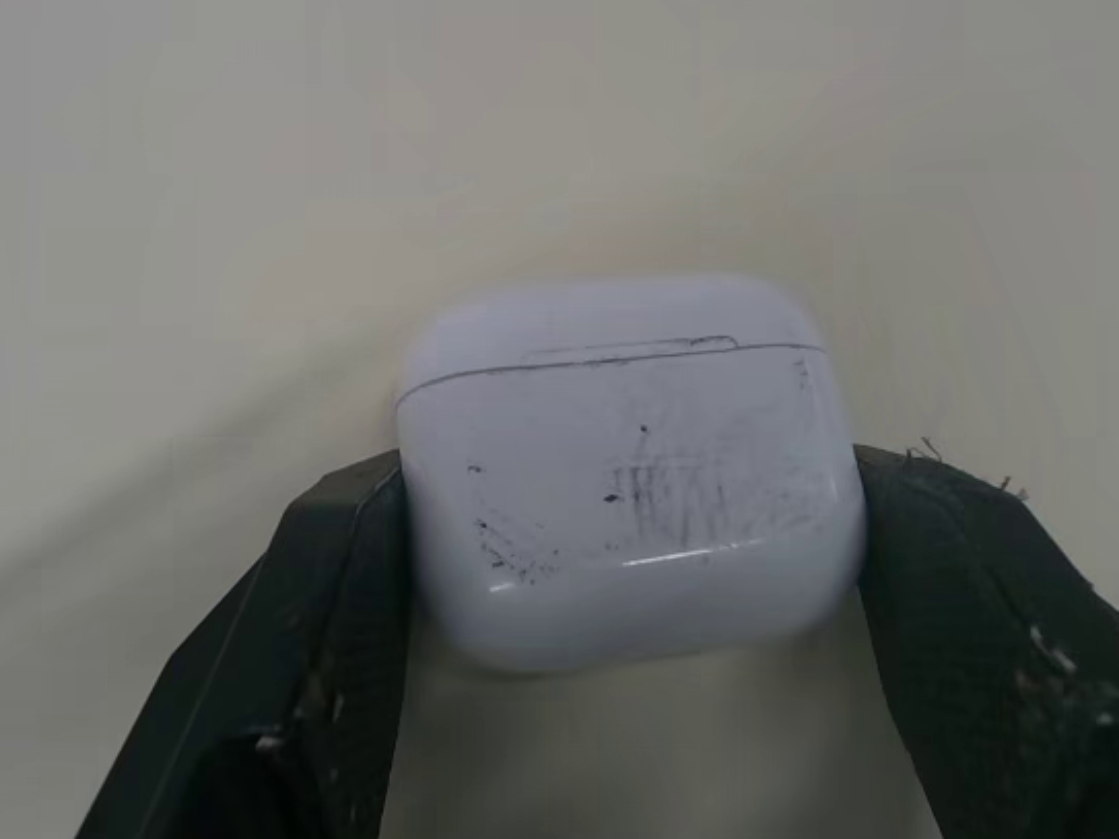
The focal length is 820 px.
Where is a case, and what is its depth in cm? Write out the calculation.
Position in the image: (629, 464)
Edges: (409, 500), (848, 433)
Size in pixels = sqrt((848 - 409)^2 + (500 - 433)^2) = 444 px
Physical size ≈ 4.7 cm
Depth = focal length * physical size / size in pixels = 820 * 4.7 / 444 = 8.7 cm
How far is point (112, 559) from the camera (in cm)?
9.7
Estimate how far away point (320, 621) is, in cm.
6.5
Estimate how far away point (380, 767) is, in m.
0.07
